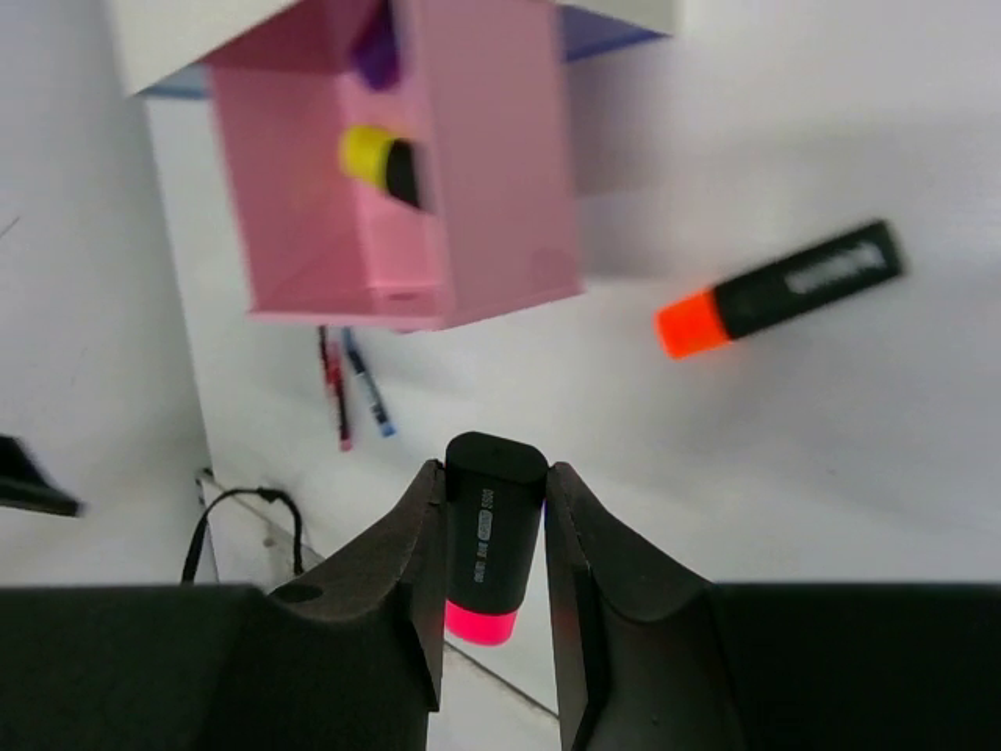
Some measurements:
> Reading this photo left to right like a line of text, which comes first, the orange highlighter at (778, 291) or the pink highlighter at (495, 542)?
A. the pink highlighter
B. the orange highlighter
A
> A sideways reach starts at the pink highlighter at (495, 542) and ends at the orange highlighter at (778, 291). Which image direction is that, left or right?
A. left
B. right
B
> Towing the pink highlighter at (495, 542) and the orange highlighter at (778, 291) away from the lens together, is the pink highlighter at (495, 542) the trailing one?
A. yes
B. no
A
